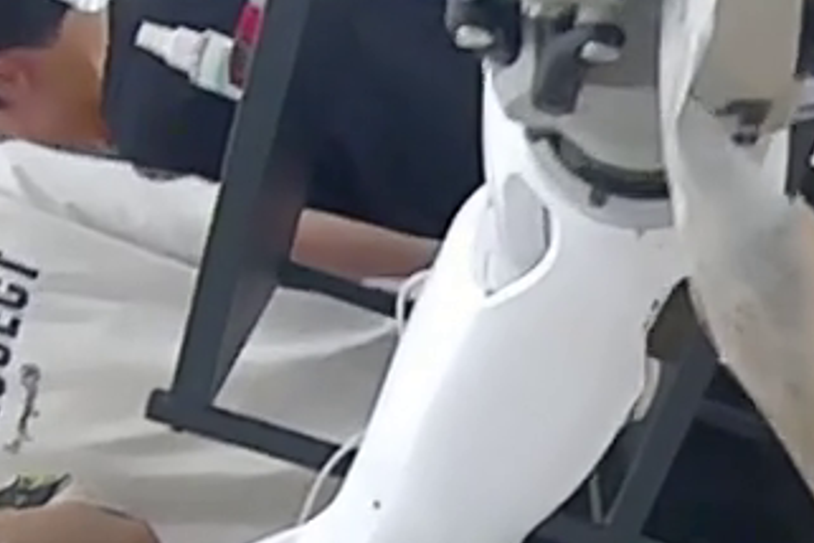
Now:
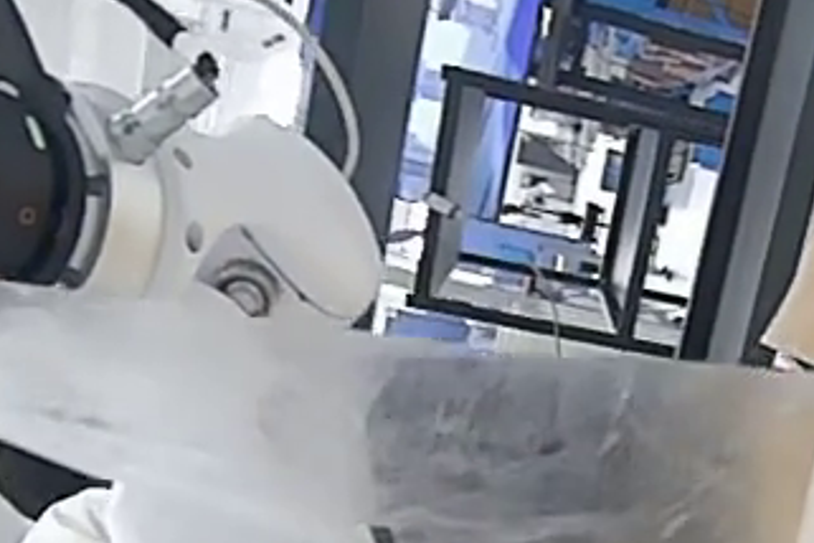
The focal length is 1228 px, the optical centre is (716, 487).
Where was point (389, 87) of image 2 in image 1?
out of view
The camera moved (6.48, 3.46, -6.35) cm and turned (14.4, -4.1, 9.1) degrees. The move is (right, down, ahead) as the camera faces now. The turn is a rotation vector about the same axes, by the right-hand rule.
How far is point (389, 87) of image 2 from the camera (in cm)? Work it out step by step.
In image 1: out of view, so can't triangulate
Depth ≈ 95.3 cm
